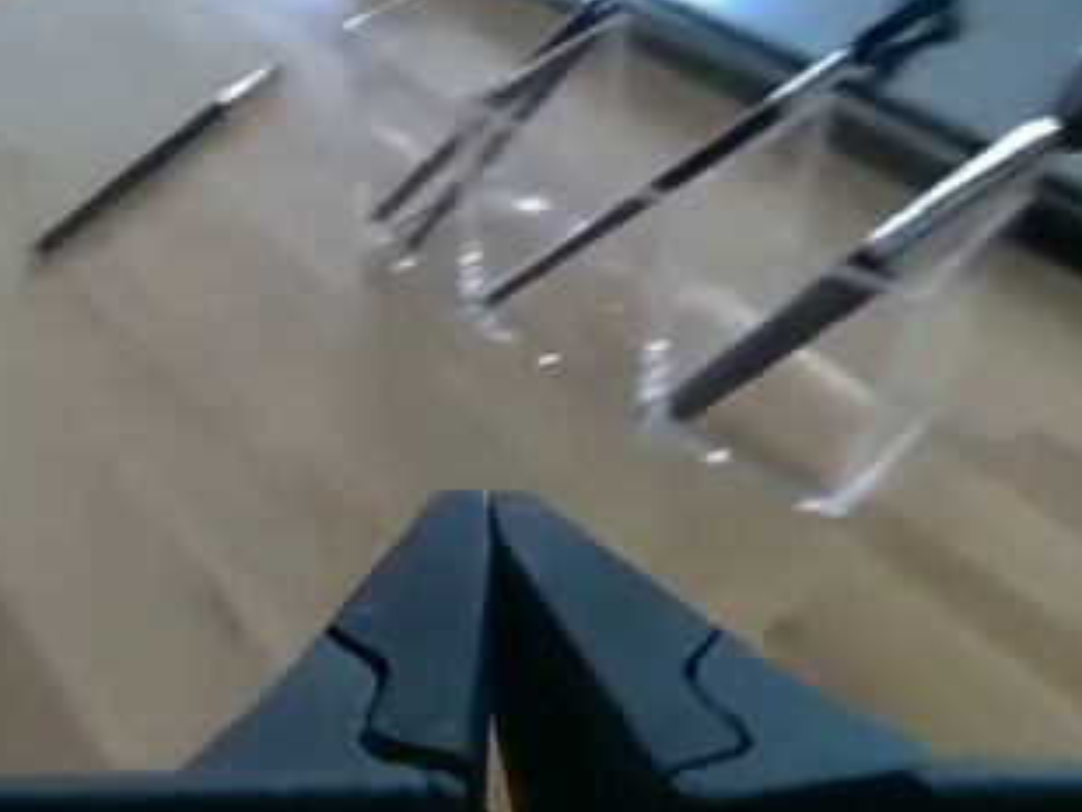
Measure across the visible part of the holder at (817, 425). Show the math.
Actual size ≈ 9.8 cm
Edges: (662, 240), (959, 363)
Size in pixels = sqrt((959 - 662)^2 + (363 - 240)^2) = 321 px
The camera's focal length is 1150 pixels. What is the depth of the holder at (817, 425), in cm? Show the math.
Depth = focal length * actual size / size in pixels = 1150 * 9.8 / 321 = 35.1 cm
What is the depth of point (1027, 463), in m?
0.31
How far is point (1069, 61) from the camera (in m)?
2.05
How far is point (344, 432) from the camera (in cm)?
32.8
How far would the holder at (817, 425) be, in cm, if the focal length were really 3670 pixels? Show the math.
Depth = focal length * actual size / size in pixels = 3670 * 9.8 / 321 = 112.0 cm
